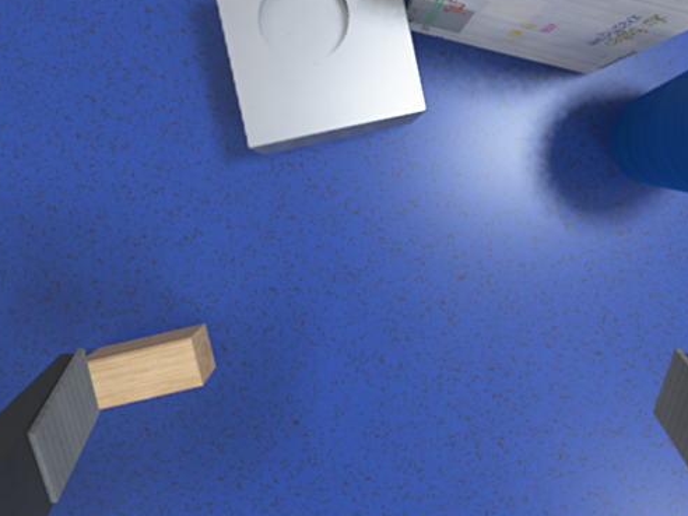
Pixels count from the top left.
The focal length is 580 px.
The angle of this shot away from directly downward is 7 degrees.
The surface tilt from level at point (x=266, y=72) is 0 degrees.
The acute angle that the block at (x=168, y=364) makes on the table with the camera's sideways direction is 13 degrees.
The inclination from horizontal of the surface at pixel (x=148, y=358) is 1 degree.
